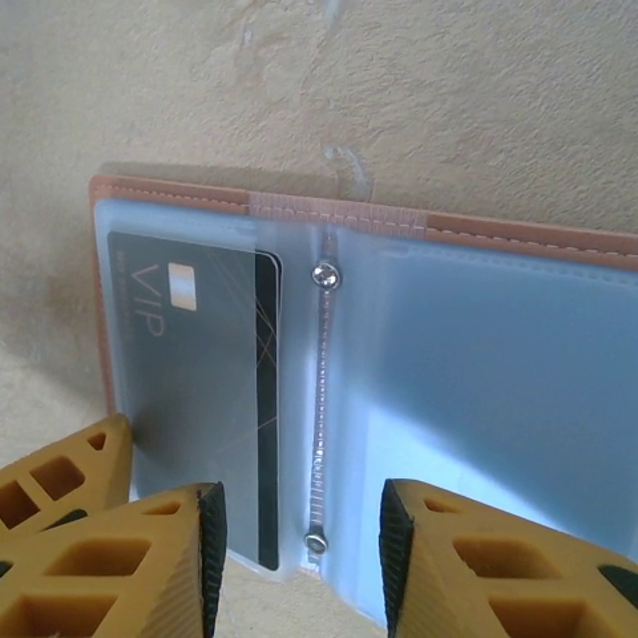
Find the gripper-frame vertical offset from the pointing axis to the card holder at (523, 384). Use centimetres.
up 1.5 cm
Are my fingertips within 4 cm of the dark blue VIP credit card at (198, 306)?
A. Yes B. No
B
How far in front of the tool tip does the card holder at (523, 384) sit along the gripper's pointing direction, ignoring sideways offset?
A. 5.3 cm B. 1.6 cm C. 2.9 cm
B
